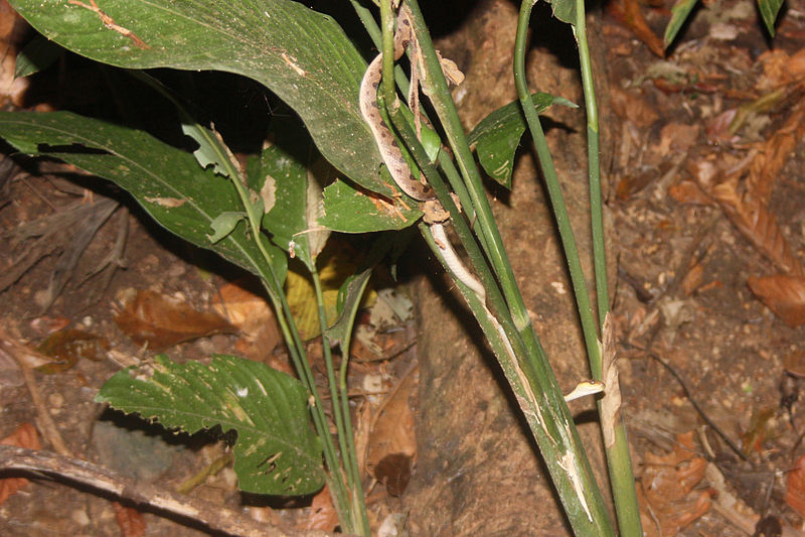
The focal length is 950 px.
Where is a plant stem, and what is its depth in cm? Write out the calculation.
Location: (294, 346)
Endpoints: (218, 146), (348, 524)
Span in pixels = √((348 - 218)² + (524 - 146)²) = 400 px
Actual span ≈ 37.8 cm
Distance from the camera = focal length · actual span / span in pixels = 950 · 37.8 / 400 = 89.8 cm
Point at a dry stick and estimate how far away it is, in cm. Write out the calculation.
Location: (693, 401)
Endpoints: (633, 344), (753, 464)
Span in pixels = √((753 - 633)² + (464 - 344)²) = 170 px
Actual span ≈ 18.8 cm
Distance from the camera = focal length · actual span / span in pixels = 950 · 18.8 / 170 = 105.1 cm
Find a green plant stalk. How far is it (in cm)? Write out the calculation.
Location: (518, 364)
Endpoints: (381, 13), (603, 533)
Span in pixels = √((603 - 381)² + (533 - 13)²) = 565 px
Actual span ≈ 42.4 cm
Distance from the camera = focal length · actual span / span in pixels = 950 · 42.4 / 565 = 71.3 cm
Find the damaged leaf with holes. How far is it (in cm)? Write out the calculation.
Location: (236, 409)
Endpoints: (126, 369), (321, 457)
Span in pixels = √((321 - 126)² + (457 - 369)²) = 214 px
Actual span ≈ 19.3 cm
Distance from the camera = focal length · actual span / span in pixels = 950 · 19.3 / 214 = 85.7 cm
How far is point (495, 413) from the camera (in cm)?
85.4
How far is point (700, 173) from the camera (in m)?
1.202
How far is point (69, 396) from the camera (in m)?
0.921
